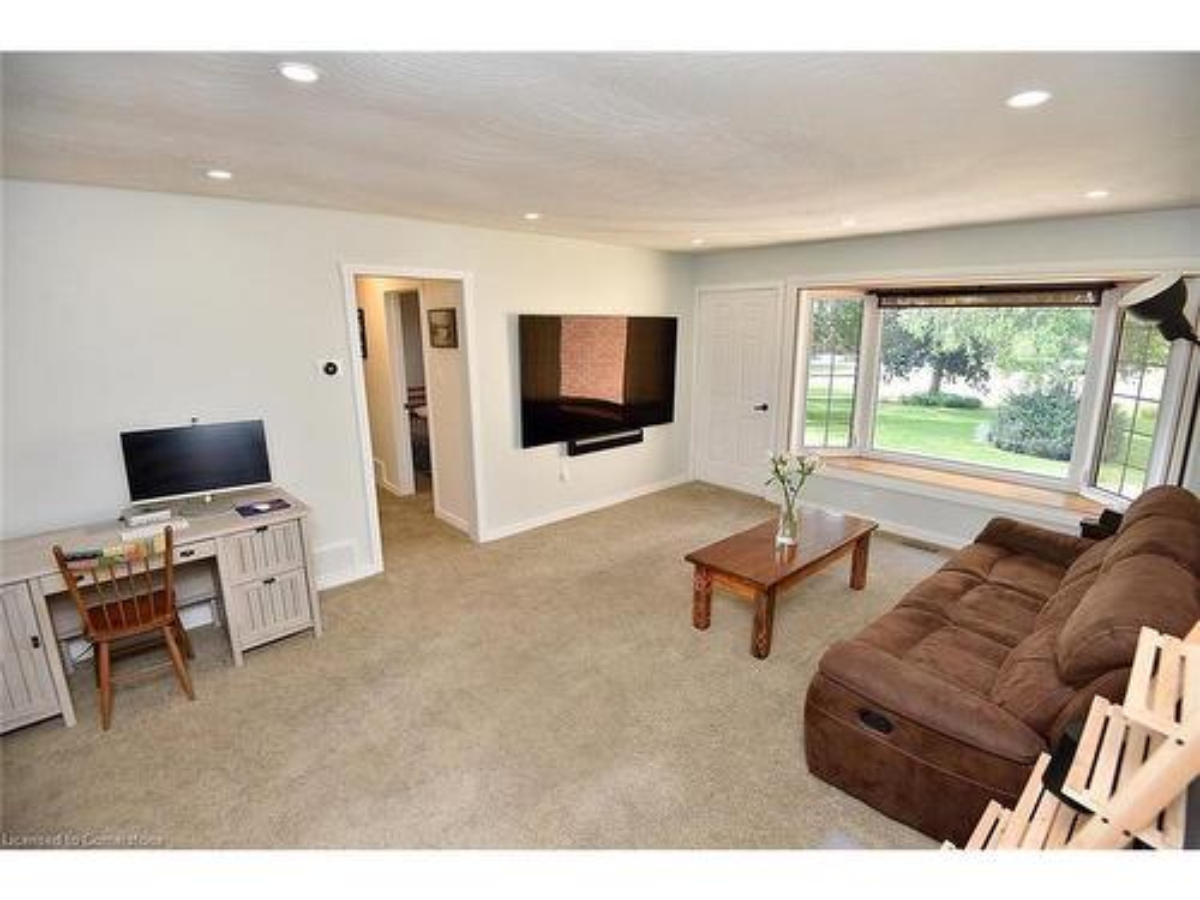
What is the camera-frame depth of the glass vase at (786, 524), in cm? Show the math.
Opposite edges: (789, 505), (785, 547)
Actual size across the view ~ 23.6 cm
Size in the image = sqrt((789 - 785)**2 + (547 - 505)**2) = 42 px
Focal length ~ 560 px
Distance = focal length * actual size / size in the image = 560 * 23.6 / 42 = 314.7 cm
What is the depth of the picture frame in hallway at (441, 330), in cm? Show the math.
Opposite edges: (443, 307), (443, 349)
Actual size across the view ~ 32.1 cm
Size in the image = 349 - 307 = 42 px
Distance = focal length * actual size / size in the image = 560 * 32.1 / 42 = 428.0 cm
